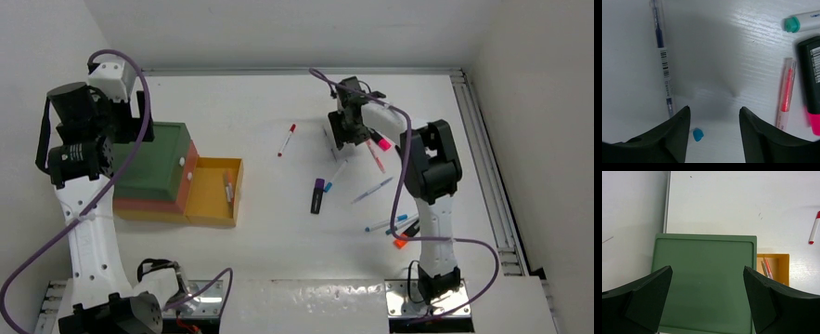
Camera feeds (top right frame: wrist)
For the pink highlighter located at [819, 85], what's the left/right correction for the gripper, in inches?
Right by 3.8 in

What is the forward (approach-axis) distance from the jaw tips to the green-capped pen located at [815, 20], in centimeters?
3.9 cm

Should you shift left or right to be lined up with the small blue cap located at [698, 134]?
Left

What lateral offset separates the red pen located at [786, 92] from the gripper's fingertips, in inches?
Right by 2.8 in

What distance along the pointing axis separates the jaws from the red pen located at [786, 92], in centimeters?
1.6 cm

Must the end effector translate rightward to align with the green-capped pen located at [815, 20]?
Yes

